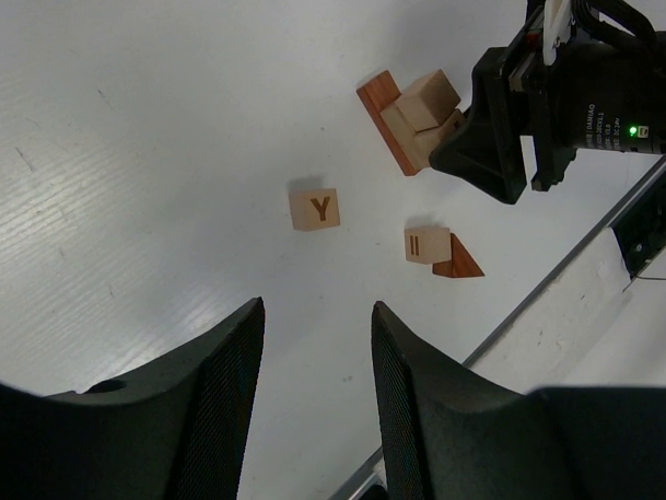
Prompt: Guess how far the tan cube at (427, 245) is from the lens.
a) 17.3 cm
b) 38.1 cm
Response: b)

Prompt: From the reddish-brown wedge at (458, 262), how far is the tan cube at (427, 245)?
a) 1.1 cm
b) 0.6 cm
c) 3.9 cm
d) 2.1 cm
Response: c)

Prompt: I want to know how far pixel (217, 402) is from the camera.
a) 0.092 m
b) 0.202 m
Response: a)

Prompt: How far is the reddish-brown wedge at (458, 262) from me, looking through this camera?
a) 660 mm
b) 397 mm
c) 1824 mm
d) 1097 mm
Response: b)

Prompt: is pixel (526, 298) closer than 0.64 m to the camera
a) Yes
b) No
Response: a)

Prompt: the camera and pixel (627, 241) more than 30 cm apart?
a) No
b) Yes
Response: b)

